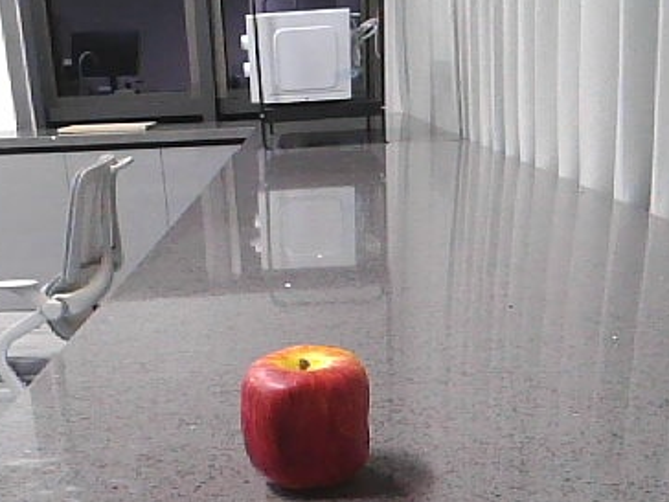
1. What's the grasp width for the apple? Answer in a sentence.
That'd be about 6 cm.
2. When you look at this picture and think about how far things are from the camera, which would you say is nearer, the white microwave or the apple? Tell me briefly.
The apple, by the look of it.
